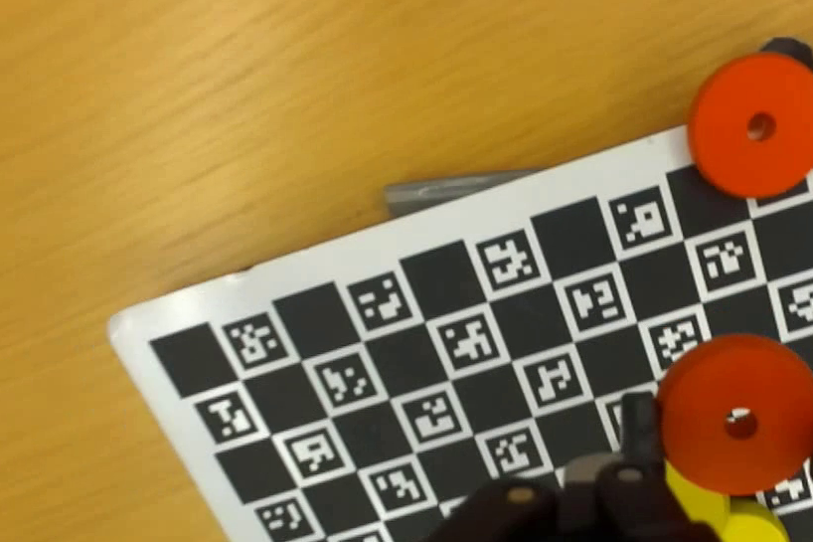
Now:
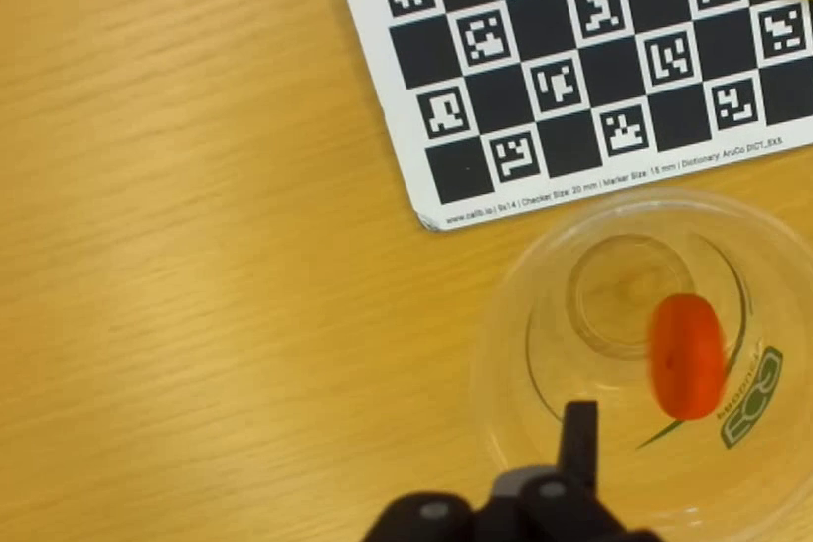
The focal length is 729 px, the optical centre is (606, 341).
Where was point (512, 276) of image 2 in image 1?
out of view
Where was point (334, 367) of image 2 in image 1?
out of view
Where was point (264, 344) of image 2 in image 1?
out of view
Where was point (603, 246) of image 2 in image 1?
out of view
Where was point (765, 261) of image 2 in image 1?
out of view
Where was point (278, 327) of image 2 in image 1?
out of view
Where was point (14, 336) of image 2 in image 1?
out of view
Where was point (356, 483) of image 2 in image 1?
out of view
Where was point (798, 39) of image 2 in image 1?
out of view
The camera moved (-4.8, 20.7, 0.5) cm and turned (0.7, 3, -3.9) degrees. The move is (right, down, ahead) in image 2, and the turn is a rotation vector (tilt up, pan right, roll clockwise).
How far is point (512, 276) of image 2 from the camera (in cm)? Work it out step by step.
Same point in image 1: out of view, so can't triangulate
Depth by eye ≈ 28.0 cm
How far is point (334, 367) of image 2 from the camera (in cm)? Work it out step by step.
Same point in image 1: out of view, so can't triangulate
Depth by eye ≈ 28.7 cm
